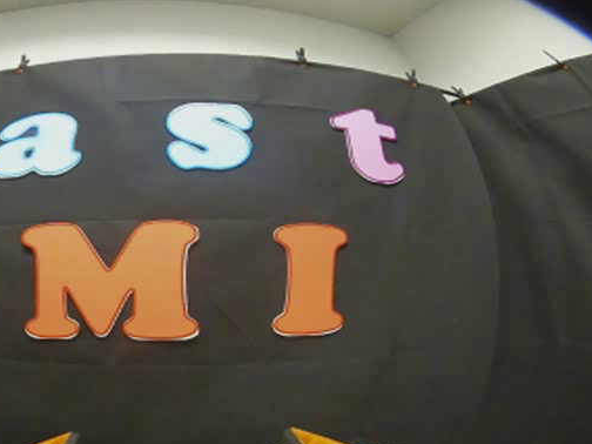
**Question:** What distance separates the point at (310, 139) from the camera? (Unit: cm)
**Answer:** approximately 88 centimeters

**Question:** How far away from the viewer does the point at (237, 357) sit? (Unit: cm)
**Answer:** approximately 71 centimeters

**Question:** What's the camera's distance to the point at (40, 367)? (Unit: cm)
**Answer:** approximately 58 centimeters

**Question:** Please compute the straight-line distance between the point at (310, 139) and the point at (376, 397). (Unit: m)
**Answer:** approximately 0.68 meters

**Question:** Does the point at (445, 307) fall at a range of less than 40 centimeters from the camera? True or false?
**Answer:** false

